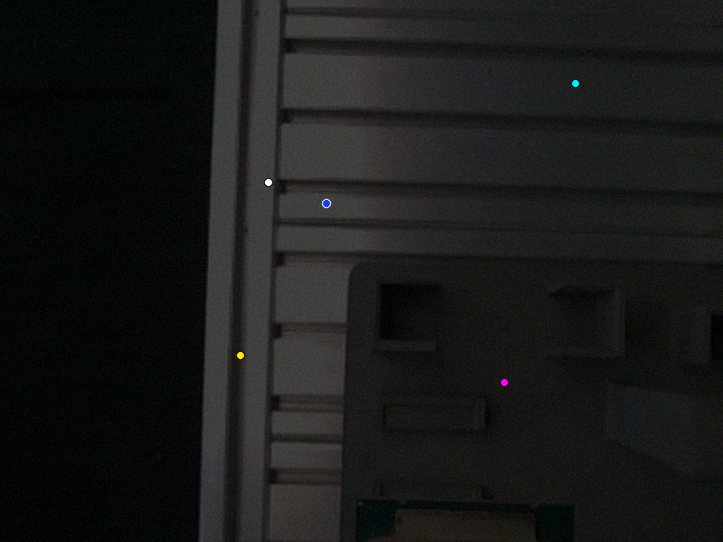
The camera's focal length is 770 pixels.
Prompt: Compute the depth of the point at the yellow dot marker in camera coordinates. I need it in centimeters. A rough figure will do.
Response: About 43cm.

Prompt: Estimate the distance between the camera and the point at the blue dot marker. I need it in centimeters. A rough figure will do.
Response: About 43cm.

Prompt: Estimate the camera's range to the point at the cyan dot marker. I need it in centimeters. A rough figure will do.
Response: About 43cm.

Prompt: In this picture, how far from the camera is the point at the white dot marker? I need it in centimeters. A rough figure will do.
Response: About 43cm.

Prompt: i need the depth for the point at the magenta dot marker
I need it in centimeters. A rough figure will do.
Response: About 41cm.

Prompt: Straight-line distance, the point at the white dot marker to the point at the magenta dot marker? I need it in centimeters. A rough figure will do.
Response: About 17cm.

